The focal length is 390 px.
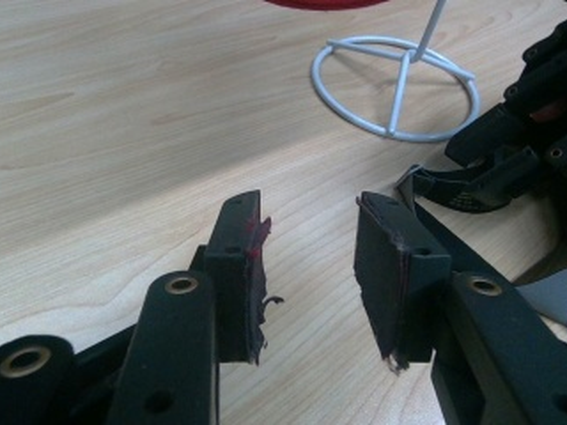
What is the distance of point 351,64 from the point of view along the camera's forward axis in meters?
0.33

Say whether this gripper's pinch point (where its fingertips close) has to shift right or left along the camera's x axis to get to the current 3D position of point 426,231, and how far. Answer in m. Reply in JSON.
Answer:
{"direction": "right", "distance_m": 0.024}

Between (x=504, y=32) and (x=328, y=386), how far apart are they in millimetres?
414

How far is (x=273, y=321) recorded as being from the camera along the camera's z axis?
0.601 ft

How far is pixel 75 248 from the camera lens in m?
0.19

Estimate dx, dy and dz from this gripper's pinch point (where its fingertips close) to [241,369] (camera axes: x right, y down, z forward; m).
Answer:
(-0.025, 0.061, 0.054)

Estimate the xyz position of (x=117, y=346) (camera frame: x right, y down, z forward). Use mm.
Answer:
(-29, 23, 66)

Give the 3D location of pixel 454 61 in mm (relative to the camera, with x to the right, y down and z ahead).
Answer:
(157, -139, 355)

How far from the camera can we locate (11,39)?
0.950 feet

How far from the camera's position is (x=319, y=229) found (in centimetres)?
21.9

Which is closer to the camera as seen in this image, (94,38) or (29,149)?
(29,149)

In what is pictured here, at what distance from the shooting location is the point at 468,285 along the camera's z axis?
0.07 m

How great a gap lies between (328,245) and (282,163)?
0.212ft

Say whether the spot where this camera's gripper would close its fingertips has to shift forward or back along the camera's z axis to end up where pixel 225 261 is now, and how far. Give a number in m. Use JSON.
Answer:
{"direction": "back", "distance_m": 0.039}

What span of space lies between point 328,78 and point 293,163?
0.340 ft

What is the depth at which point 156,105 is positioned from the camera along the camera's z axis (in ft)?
0.87

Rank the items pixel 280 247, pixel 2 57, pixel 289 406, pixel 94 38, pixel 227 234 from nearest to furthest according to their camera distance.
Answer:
pixel 227 234 → pixel 289 406 → pixel 280 247 → pixel 2 57 → pixel 94 38

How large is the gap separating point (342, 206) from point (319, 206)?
0.047 feet

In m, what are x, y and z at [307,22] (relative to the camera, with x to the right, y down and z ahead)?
(0.022, -0.181, 0.365)

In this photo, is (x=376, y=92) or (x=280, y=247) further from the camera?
(x=376, y=92)

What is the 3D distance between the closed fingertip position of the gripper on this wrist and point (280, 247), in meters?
0.10

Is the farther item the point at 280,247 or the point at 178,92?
the point at 178,92

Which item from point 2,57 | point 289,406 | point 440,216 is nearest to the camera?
point 289,406

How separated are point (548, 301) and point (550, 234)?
5.7 cm

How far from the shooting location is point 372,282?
9.4cm

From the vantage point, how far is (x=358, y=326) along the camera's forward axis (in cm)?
18.7

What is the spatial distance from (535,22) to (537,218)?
0.31 meters
